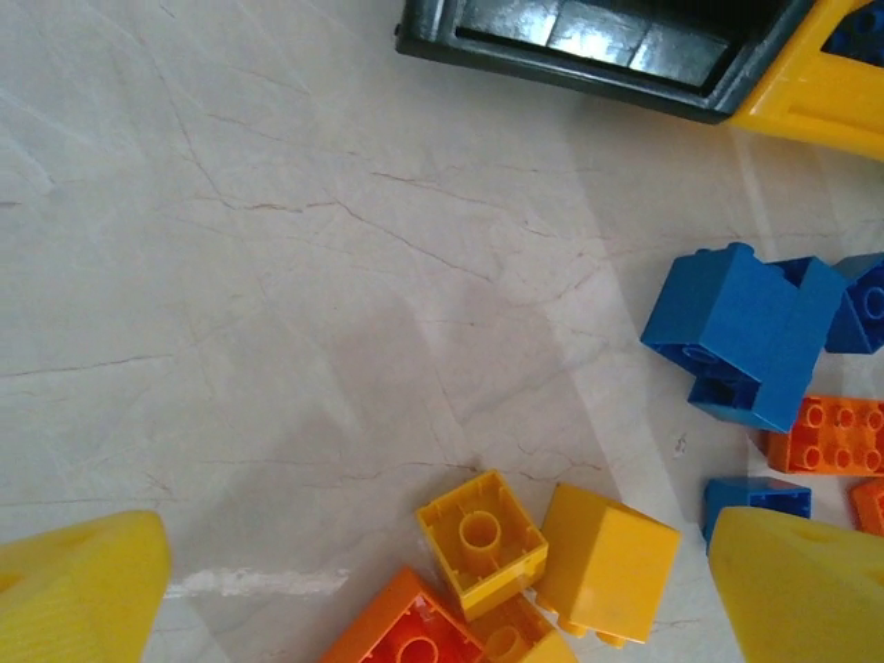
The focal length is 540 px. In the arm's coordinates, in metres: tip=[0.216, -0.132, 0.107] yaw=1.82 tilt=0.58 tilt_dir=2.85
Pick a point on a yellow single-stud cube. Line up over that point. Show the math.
Yellow single-stud cube: pixel (482, 531)
Where the gripper would land: (347, 450)
Offset right in the picture ≈ 0.043 m
Offset up in the picture ≈ -0.027 m
Picture right, in the arm's axes = (cos(yaw), sin(yaw)) = (cos(1.82), sin(1.82)) = (-0.247, 0.969)
Picture up, in the arm's axes = (-sin(yaw), cos(yaw)) = (-0.969, -0.247)
Move = offset right · picture right + offset up · picture up = 0.043 · (-0.247, 0.969) + (-0.027) · (-0.969, -0.247) = (0.016, 0.048) m
Target = tip + move = (0.216, -0.132) + (0.016, 0.048) = (0.232, -0.084) m
Length of the move = √(0.016² + 0.048²) = 0.051 m
Lined up to begin with (within 0.02 m)? 0.051 ≥ 0.02, so no
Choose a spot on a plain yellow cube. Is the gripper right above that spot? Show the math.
Plain yellow cube: pixel (608, 560)
Where the gripper would land: (347, 450)
Offset right in the picture ≈ 0.078 m
Offset up in the picture ≈ -0.034 m
Picture right, in the arm's axes = (cos(yaw), sin(yaw)) = (cos(1.82), sin(1.82)) = (-0.247, 0.969)
Picture up, in the arm's axes = (-sin(yaw), cos(yaw)) = (-0.969, -0.247)
Move = offset right · picture right + offset up · picture up = 0.078 · (-0.247, 0.969) + (-0.034) · (-0.969, -0.247) = (0.014, 0.084) m
Target = tip + move = (0.216, -0.132) + (0.014, 0.084) = (0.230, -0.048) m
Length of the move = √(0.014² + 0.084²) = 0.085 m
Lined up (within 0.02 m)? 0.085 ≥ 0.02, so no
